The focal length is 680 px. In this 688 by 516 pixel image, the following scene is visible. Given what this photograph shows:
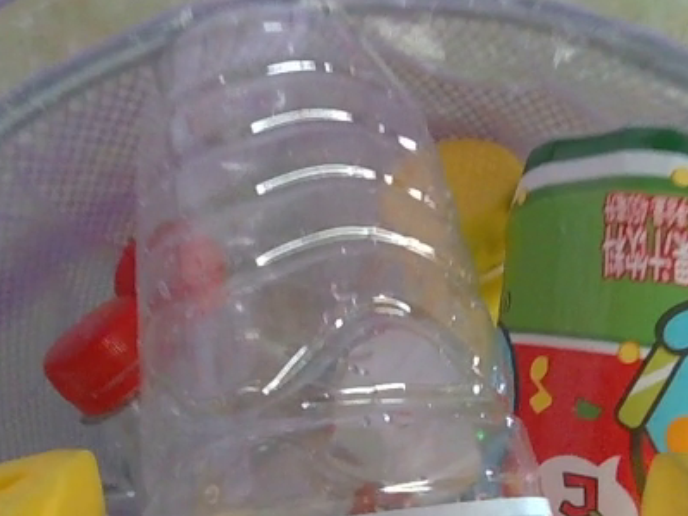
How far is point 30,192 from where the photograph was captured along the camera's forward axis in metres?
0.16

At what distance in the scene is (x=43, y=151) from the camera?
0.15m

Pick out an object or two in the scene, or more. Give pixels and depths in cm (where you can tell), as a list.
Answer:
- red cap [88, 356]: 17.1 cm
- clear ribbed bottle [312, 335]

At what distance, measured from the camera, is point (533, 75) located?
165mm

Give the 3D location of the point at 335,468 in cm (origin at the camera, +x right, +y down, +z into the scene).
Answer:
(-0.1, 3.0, 9.9)

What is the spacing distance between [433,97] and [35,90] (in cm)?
9.5

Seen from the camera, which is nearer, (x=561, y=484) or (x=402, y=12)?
(x=561, y=484)

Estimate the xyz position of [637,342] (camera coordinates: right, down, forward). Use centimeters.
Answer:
(5.5, 1.6, 12.5)

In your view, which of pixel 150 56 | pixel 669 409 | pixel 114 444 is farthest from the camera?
pixel 114 444

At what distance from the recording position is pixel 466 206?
17.9 centimetres

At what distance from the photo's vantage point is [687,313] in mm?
124

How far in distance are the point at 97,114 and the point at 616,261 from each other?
11.9 centimetres

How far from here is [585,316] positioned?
13.1cm

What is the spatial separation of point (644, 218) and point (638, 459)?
0.148 ft

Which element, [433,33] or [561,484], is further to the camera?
[433,33]

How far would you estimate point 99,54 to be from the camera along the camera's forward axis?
0.489 ft

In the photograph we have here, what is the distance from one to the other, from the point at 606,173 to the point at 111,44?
110 millimetres

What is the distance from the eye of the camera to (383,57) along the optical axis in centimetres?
16.4
